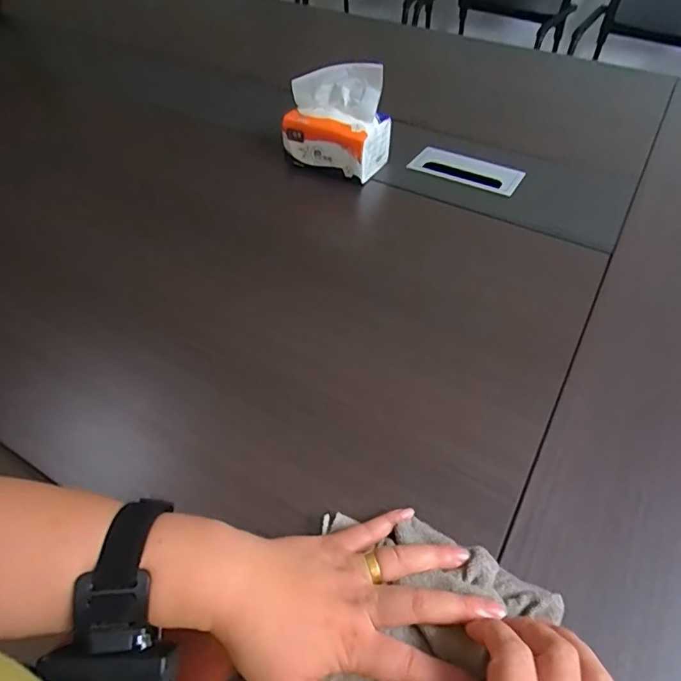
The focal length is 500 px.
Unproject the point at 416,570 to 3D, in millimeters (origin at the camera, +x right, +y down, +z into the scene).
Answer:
(49, 149, 324)

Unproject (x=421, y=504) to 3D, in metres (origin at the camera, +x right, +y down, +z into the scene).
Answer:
(0.061, 0.123, 0.377)

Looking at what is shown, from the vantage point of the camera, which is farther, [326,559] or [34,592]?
[326,559]

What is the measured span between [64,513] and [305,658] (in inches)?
6.10

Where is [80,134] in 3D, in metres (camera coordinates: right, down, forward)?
(-0.536, -0.424, 1.032)

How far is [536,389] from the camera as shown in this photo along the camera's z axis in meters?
0.46

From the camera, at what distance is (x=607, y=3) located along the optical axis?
1727 millimetres

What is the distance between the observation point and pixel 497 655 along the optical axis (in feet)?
0.85

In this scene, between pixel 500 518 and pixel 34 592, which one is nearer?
pixel 34 592

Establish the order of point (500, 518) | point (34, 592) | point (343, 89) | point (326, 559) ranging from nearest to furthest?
1. point (34, 592)
2. point (326, 559)
3. point (500, 518)
4. point (343, 89)

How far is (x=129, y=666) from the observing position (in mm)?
277

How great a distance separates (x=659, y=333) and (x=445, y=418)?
245mm

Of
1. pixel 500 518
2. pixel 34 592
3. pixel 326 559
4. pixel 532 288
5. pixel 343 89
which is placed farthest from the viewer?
pixel 343 89

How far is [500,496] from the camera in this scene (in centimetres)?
38.5

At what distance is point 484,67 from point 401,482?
3.801 feet

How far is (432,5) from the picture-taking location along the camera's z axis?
1911 millimetres

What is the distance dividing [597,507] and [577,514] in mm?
18

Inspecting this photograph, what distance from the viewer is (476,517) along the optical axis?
1.225ft

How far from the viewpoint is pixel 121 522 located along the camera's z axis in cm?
28.5

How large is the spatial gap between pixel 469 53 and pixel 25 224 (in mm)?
1175

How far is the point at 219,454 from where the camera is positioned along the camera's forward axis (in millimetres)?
406

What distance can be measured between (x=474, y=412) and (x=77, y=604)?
0.32 meters
